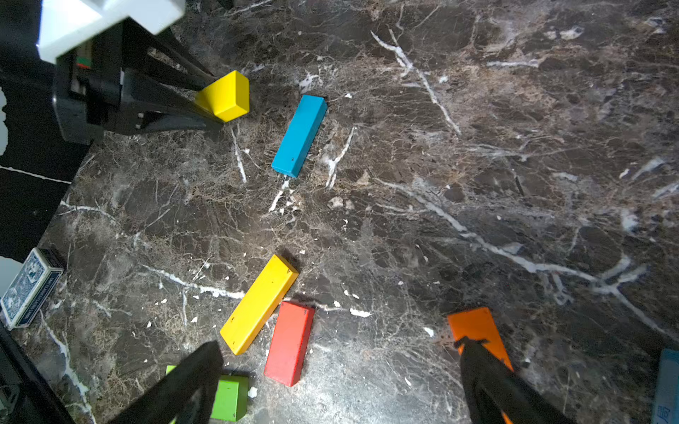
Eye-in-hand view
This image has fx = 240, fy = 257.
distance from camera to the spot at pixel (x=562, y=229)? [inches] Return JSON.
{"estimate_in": 7.2}
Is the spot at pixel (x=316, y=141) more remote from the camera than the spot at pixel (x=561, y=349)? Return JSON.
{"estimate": true}
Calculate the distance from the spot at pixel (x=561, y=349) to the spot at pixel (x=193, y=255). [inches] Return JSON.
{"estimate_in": 14.0}
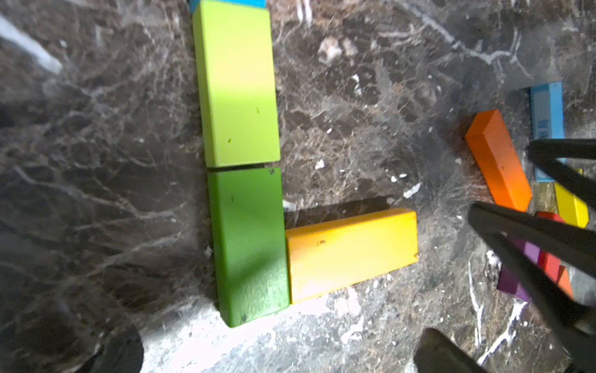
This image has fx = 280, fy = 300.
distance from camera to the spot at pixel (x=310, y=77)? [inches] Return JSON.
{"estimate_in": 5.8}
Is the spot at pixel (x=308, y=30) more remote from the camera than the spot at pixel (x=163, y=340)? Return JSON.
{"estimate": true}
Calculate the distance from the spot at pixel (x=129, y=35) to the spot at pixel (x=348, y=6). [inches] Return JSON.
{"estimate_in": 4.6}
